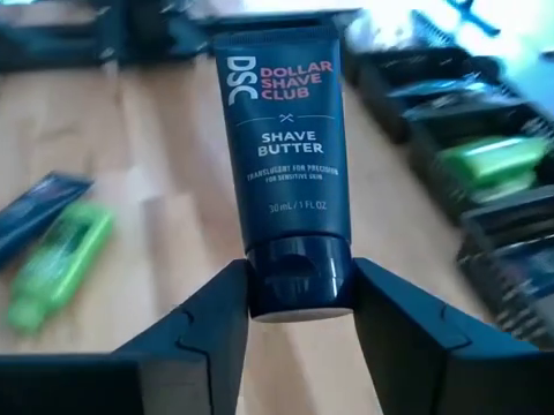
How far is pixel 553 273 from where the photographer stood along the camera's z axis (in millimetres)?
300

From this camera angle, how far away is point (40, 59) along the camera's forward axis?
417mm

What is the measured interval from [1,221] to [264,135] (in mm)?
260

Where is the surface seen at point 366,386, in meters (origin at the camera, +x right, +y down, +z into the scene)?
(0.059, 0.120, 0.250)

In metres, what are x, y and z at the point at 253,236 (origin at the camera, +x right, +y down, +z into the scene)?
(-0.006, 0.008, 0.099)

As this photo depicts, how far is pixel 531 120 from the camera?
1.289 ft

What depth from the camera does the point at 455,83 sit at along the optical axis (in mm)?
393

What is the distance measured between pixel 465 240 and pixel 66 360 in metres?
0.305

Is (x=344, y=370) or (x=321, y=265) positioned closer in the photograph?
(x=321, y=265)

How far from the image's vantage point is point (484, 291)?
287 millimetres

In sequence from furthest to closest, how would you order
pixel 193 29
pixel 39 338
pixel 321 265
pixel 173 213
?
pixel 193 29 → pixel 173 213 → pixel 39 338 → pixel 321 265

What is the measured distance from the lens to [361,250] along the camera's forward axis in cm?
31.9

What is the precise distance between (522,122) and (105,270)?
0.429 meters

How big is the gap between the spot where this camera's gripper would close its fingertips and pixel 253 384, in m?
0.166

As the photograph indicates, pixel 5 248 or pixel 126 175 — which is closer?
pixel 5 248

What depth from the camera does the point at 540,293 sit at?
29.7 cm

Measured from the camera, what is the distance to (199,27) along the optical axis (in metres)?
0.471

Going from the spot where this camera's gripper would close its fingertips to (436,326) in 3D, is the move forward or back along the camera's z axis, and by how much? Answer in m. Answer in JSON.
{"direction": "back", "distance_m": 0.043}

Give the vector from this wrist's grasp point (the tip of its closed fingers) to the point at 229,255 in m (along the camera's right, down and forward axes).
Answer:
(-0.047, 0.020, 0.192)

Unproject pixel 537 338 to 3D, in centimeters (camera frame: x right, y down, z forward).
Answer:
(17.2, 8.7, 25.0)

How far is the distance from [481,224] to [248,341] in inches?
7.90

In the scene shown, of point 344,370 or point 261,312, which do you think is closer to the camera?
point 261,312

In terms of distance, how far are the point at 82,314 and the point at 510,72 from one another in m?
2.687

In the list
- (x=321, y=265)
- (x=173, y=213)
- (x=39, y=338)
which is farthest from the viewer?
(x=173, y=213)

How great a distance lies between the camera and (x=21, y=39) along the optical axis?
0.401m

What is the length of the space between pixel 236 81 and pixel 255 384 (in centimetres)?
20.5

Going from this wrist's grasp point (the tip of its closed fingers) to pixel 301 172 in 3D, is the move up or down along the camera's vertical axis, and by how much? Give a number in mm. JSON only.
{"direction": "up", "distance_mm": 28}
